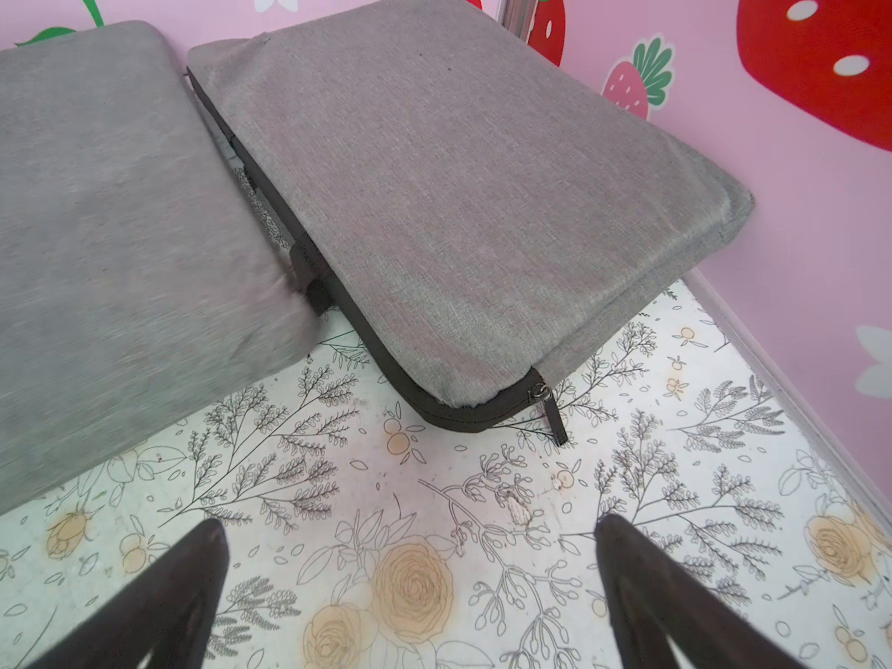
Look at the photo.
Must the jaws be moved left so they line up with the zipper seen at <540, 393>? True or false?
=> False
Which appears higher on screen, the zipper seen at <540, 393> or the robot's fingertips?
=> The zipper seen at <540, 393>
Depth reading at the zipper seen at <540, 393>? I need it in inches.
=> 8.3
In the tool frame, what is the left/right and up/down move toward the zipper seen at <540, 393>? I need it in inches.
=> 2.8 to the right, then 1.4 down
